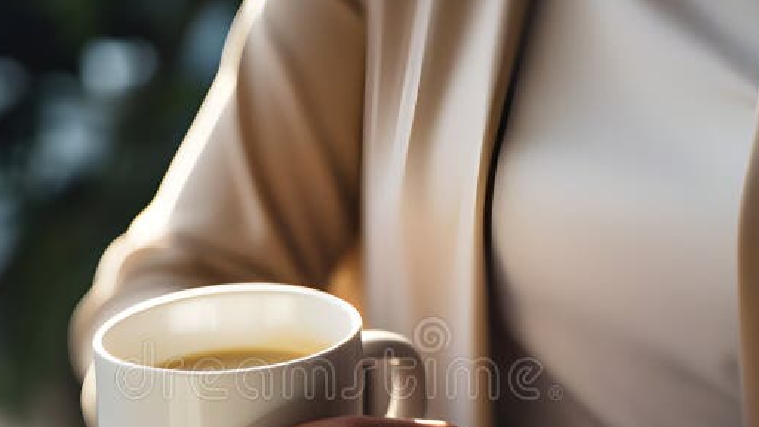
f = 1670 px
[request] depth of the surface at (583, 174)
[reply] 68.9cm.
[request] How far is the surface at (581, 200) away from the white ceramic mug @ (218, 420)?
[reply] 24.6cm.
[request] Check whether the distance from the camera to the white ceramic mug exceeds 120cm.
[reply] No.
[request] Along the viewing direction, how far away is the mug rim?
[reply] 56.8cm.
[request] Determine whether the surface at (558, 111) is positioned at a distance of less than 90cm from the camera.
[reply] Yes.
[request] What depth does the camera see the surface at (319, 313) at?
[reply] 55.5cm.
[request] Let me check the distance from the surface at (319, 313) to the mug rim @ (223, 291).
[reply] 3.6cm.
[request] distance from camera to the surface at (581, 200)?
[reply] 68.7cm.
